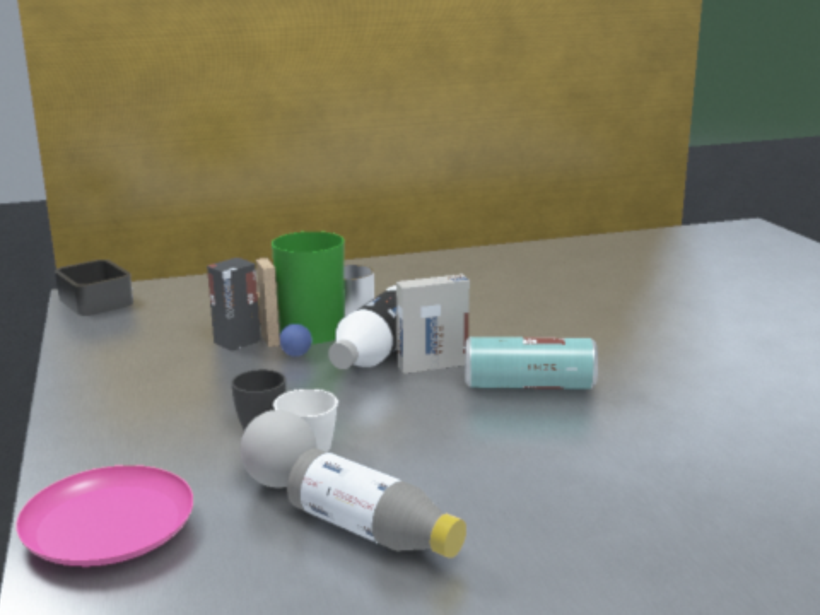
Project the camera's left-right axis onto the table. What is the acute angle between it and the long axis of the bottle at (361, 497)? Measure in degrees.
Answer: 36°
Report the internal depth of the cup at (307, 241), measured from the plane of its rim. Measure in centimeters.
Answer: 11.1 cm
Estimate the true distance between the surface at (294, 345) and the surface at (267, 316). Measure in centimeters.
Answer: 5.8 cm
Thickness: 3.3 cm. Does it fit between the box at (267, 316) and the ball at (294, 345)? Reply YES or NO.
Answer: NO
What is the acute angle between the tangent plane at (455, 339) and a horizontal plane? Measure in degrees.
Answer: 90°
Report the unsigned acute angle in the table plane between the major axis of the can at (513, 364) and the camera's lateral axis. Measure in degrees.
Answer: 3°
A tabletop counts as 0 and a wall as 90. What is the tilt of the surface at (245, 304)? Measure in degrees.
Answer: 90°
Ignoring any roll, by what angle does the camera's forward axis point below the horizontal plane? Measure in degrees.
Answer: 21°
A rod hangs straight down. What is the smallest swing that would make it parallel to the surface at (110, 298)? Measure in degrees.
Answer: 0°
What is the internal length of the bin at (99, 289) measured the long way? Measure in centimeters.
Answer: 8.9 cm
